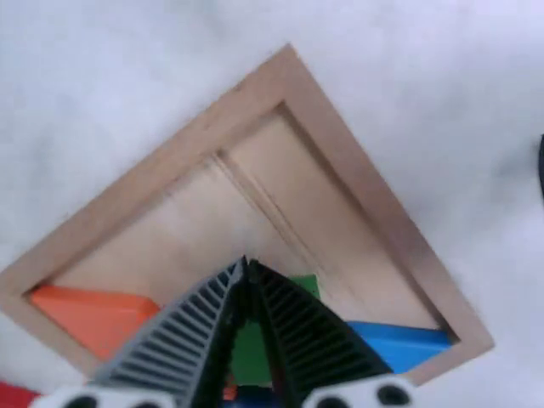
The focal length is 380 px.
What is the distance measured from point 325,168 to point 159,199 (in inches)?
2.12

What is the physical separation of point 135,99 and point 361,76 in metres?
0.065

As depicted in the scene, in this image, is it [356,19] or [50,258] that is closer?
[356,19]

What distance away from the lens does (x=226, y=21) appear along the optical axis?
0.336 ft

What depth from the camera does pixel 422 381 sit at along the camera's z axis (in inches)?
5.88

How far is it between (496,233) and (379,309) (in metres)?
0.047

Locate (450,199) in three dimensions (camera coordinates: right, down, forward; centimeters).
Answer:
(5.7, -0.2, 12.3)

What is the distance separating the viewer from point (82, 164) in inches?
4.69

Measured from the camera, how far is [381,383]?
0.249ft

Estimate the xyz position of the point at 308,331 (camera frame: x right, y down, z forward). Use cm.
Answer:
(0.9, 3.2, 9.6)

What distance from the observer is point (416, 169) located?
11.9 cm

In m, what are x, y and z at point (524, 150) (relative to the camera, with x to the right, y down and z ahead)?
(0.076, -0.016, 0.116)

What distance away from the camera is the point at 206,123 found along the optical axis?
0.113 metres

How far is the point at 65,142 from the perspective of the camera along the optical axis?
4.59 inches

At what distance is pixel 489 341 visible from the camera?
14.0 centimetres

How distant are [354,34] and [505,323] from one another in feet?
0.382

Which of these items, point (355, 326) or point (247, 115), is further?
point (355, 326)

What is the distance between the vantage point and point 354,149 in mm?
115

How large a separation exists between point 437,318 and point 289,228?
66mm

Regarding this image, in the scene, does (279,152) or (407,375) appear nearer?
(279,152)

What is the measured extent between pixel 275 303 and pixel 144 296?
0.187 feet
